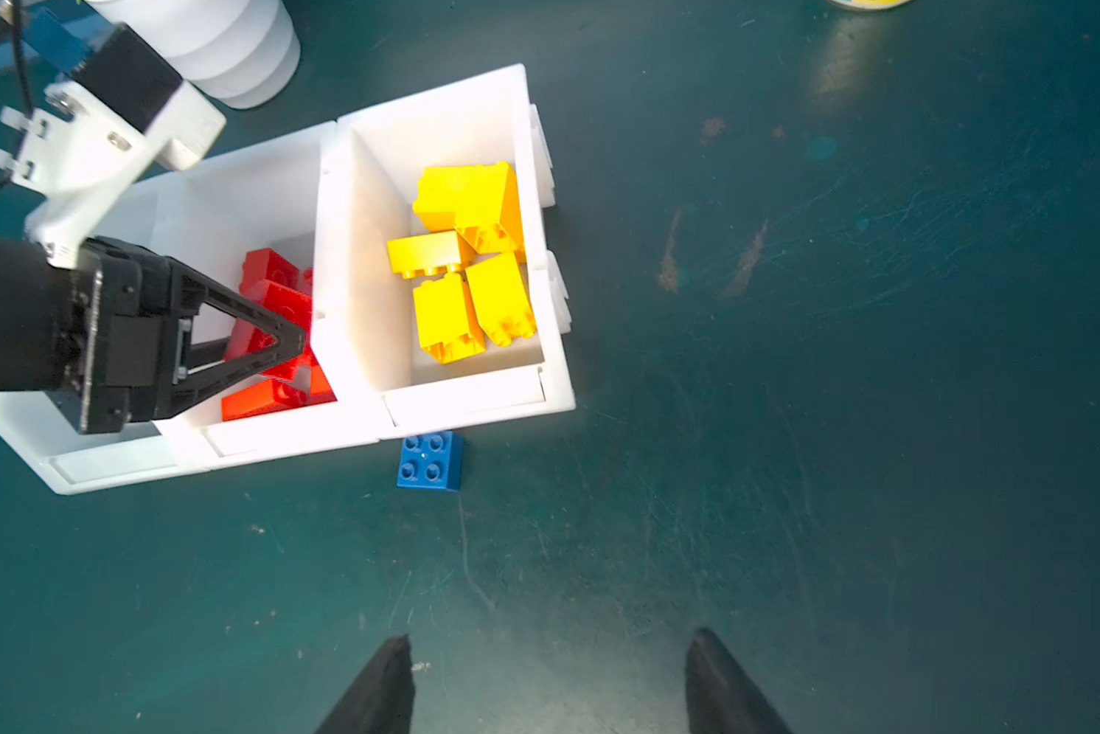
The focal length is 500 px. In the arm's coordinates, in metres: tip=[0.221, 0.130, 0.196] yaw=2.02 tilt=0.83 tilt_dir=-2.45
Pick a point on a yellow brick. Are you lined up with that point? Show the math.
Yellow brick: pixel (428, 254)
Spot straight below the gripper: (619, 599)
Gap right in the image ≈ -0.107 m
Gap up in the image ≈ 0.194 m
Image right, in the arm's axes = (cos(yaw), sin(yaw)) = (cos(2.02), sin(2.02)) = (-0.434, 0.901)
Image up, in the arm's axes = (-sin(yaw), cos(yaw)) = (-0.901, -0.434)
Move = gap right * image right + gap up * image up = -0.107 * (-0.434, 0.901) + 0.194 * (-0.901, -0.434) = (-0.128, -0.181) m
New position = tip + move = (0.221, 0.130) + (-0.128, -0.181) = (0.093, -0.051) m
Length of the move = sqrt((-0.128)^2 + (-0.181)^2) = 0.222 m
Lined up (within 0.02 m)? 0.222 >= 0.02, so no
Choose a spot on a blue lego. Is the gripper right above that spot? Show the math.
Blue lego: pixel (428, 469)
Spot straight below the gripper: (619, 599)
Gap right in the image ≈ -0.104 m
Gap up in the image ≈ 0.067 m
Image right, in the arm's axes = (cos(yaw), sin(yaw)) = (cos(2.02), sin(2.02)) = (-0.434, 0.901)
Image up, in the arm's axes = (-sin(yaw), cos(yaw)) = (-0.901, -0.434)
Move = gap right * image right + gap up * image up = -0.104 * (-0.434, 0.901) + 0.067 * (-0.901, -0.434) = (-0.015, -0.123) m
New position = tip + move = (0.221, 0.130) + (-0.015, -0.123) = (0.206, 0.007) m
Length of the move = sqrt((-0.015)^2 + (-0.123)^2) = 0.124 m
Lined up (within 0.02 m)? 0.124 >= 0.02, so no
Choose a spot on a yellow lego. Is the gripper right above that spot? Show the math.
Yellow lego: pixel (498, 288)
Spot straight below the gripper: (619, 599)
Gap right in the image ≈ -0.061 m
Gap up in the image ≈ 0.166 m
Image right, in the arm's axes = (cos(yaw), sin(yaw)) = (cos(2.02), sin(2.02)) = (-0.434, 0.901)
Image up, in the arm's axes = (-sin(yaw), cos(yaw)) = (-0.901, -0.434)
Move = gap right * image right + gap up * image up = -0.061 * (-0.434, 0.901) + 0.166 * (-0.901, -0.434) = (-0.123, -0.127) m
New position = tip + move = (0.221, 0.130) + (-0.123, -0.127) = (0.098, 0.003) m
Length of the move = sqrt((-0.123)^2 + (-0.127)^2) = 0.177 m
Lined up (within 0.02 m)? 0.177 >= 0.02, so no
